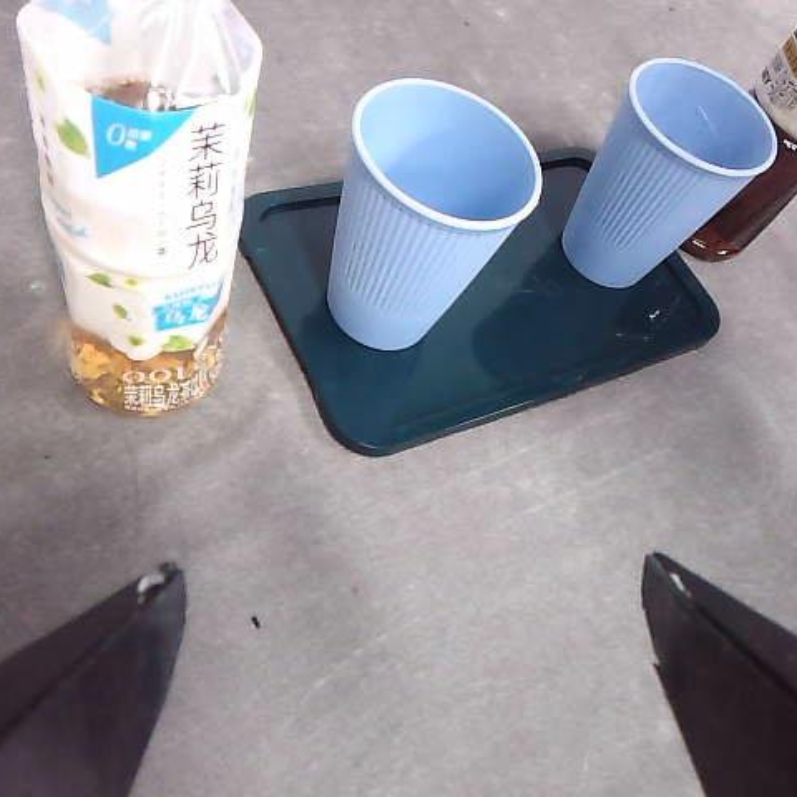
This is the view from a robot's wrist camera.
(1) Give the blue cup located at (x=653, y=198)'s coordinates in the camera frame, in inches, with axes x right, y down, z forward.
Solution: 4.8, -4.1, 15.4
